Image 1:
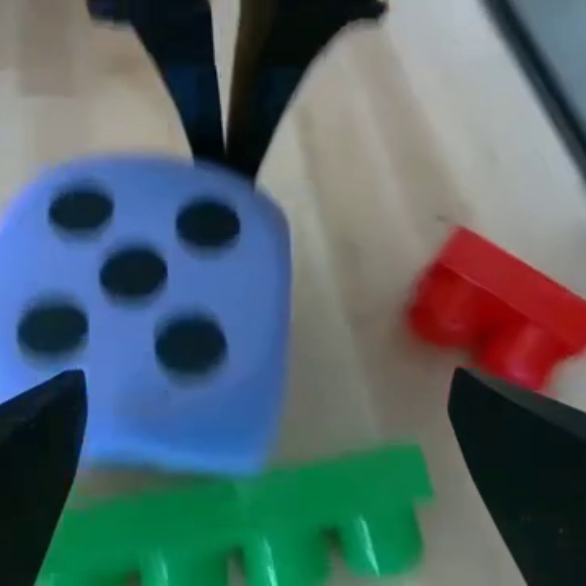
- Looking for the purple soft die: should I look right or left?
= left
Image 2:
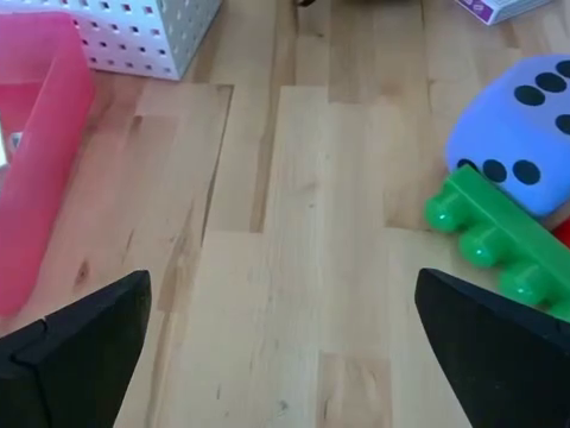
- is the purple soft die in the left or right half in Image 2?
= right
